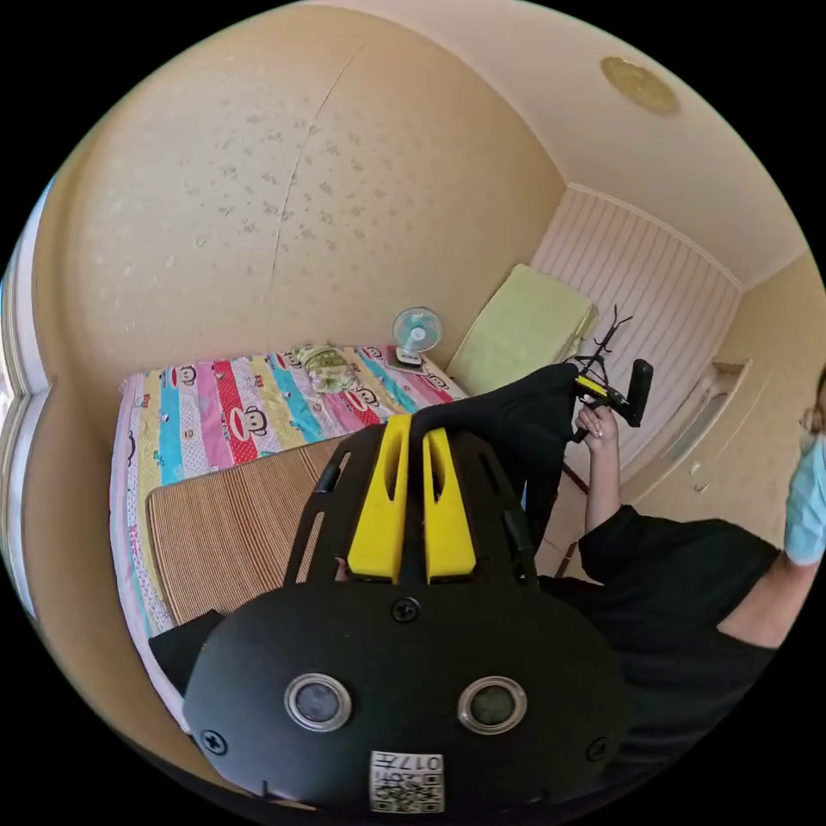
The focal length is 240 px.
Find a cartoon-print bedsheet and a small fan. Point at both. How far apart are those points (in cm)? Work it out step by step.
Cartoon-print bedsheet: at (216, 422), depth: about 87.3 cm
Small fan: at (417, 331), depth: about 166.1 cm
Offset in the image plane: about 111.8 cm
Depth offset = 166.1 - 87.3 = 78.8 cm
Total distance = sqrt(offset in the image plane^2 + depth offset^2) = sqrt(111.8^2 + 78.8^2) = 136.8 cm
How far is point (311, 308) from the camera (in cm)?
134.7
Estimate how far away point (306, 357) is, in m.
1.402
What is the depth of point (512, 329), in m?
2.220
